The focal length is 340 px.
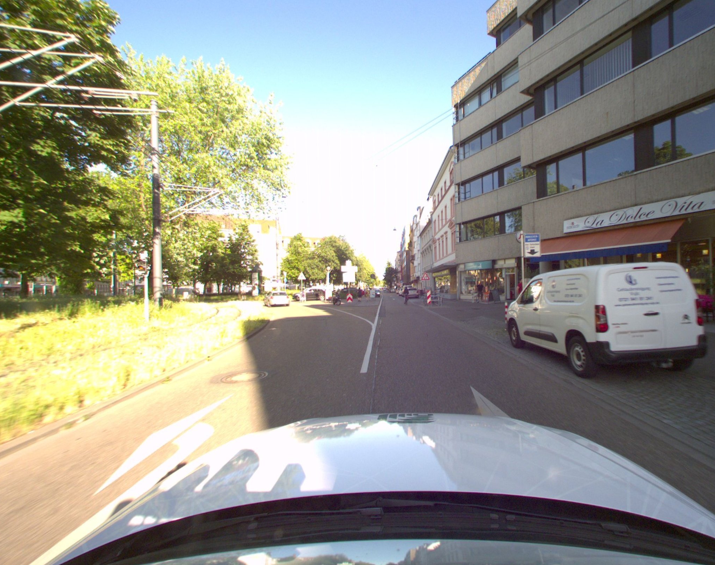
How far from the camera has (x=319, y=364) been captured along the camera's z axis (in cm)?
690

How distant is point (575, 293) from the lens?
5.31 metres

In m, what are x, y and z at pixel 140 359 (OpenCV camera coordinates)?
(-3.85, 1.38, 6.73)

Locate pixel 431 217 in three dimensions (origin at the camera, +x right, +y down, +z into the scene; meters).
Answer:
(13.41, -11.40, 59.22)

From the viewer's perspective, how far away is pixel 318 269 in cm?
5214

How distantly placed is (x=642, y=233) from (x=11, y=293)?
1157 inches

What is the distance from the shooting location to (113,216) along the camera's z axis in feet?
56.3

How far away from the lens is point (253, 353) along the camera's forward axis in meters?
8.66

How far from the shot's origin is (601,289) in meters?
4.77

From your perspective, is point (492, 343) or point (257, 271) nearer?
point (492, 343)

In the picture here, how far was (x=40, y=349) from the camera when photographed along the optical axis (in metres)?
9.11

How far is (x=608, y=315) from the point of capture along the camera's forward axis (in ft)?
15.4

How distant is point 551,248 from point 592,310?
1101 centimetres

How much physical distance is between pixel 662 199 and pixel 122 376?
15970mm

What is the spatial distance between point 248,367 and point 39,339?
676 centimetres

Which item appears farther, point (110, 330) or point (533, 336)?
point (110, 330)

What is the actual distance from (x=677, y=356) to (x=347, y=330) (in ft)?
30.6

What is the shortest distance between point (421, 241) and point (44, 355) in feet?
202

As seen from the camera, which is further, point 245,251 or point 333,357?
point 245,251

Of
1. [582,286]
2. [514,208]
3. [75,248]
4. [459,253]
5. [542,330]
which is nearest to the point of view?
[582,286]

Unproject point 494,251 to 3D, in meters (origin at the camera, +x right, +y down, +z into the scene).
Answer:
(11.84, -2.65, 27.90)

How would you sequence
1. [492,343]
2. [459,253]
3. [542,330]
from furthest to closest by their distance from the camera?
[459,253]
[492,343]
[542,330]

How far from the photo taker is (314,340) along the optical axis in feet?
33.7
